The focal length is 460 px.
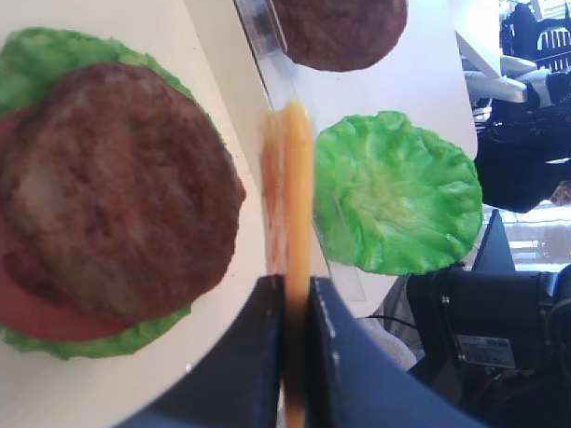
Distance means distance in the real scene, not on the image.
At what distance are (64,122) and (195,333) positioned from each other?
0.415ft

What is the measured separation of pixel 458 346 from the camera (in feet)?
1.57

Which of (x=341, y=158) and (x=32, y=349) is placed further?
(x=341, y=158)

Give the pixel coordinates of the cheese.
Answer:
(287, 187)

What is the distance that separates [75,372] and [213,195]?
0.282 feet

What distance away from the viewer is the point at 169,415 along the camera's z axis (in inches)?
2.50

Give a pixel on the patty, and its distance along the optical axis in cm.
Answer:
(114, 191), 15.0 cm

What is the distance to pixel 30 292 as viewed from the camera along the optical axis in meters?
0.14

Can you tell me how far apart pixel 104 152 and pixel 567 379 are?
450 millimetres

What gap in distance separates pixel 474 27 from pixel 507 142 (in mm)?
735

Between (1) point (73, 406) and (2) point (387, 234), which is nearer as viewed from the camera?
(1) point (73, 406)

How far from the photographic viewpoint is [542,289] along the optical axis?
42.0 centimetres

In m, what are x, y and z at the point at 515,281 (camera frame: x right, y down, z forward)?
(0.220, 0.064, 0.442)

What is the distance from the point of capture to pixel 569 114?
1.34 meters

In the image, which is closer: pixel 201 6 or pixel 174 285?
pixel 174 285

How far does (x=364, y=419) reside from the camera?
2.45 inches

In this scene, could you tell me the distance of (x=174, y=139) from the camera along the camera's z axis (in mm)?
172

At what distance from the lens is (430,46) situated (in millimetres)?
518

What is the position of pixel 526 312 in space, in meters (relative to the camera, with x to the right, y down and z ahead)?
(0.220, 0.090, 0.423)
